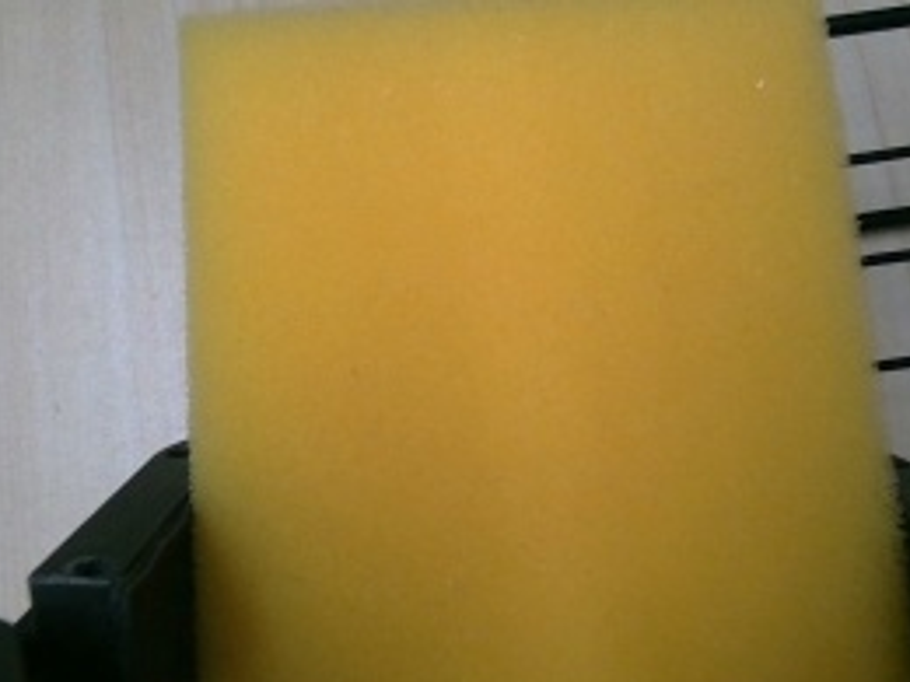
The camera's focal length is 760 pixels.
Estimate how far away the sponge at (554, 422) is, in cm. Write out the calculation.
Real size ~ 6.7 cm
Edges: (194, 430), (876, 415)
Size in the image = sqrt((876 - 194)**2 + (430 - 415)**2) = 682 px
Depth = focal length * real size / size in the image = 760 * 6.7 / 682 = 7.5 cm
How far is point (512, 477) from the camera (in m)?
0.070
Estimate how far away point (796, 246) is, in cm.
7.4
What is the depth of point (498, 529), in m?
0.069
